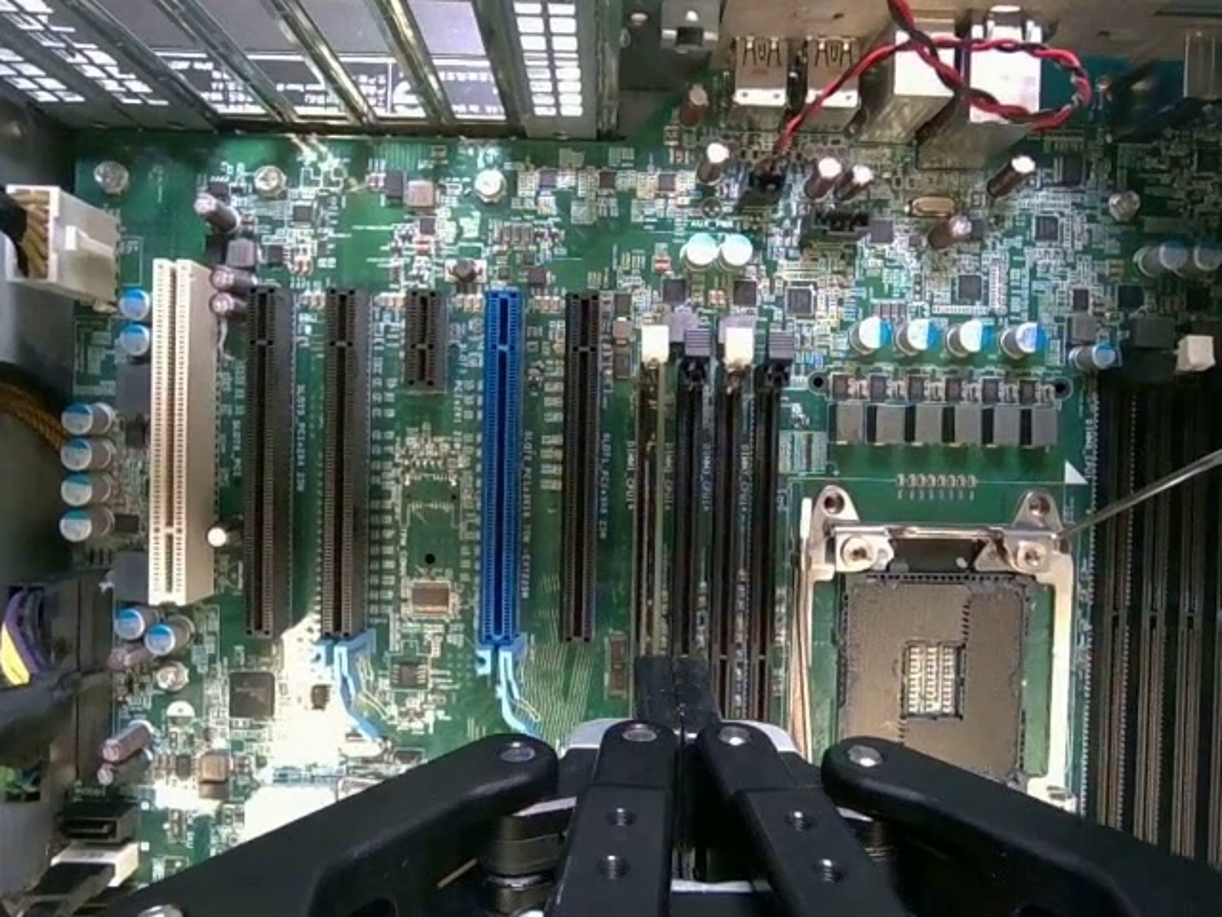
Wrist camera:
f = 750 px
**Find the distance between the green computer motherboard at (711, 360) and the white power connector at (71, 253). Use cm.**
15.6

